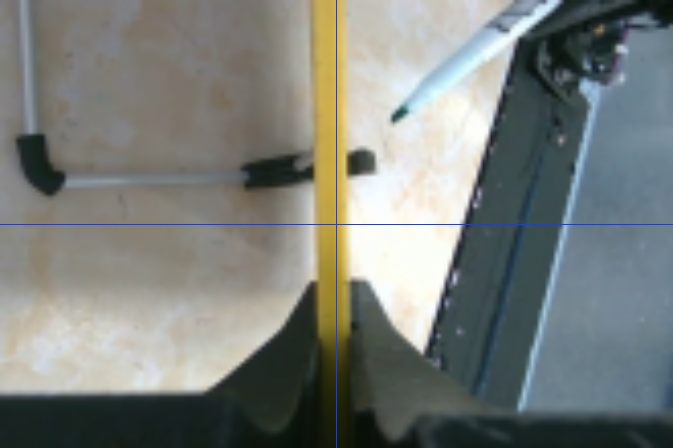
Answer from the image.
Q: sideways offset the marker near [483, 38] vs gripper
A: Right: 47 mm.
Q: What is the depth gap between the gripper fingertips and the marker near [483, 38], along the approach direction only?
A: 85 mm.
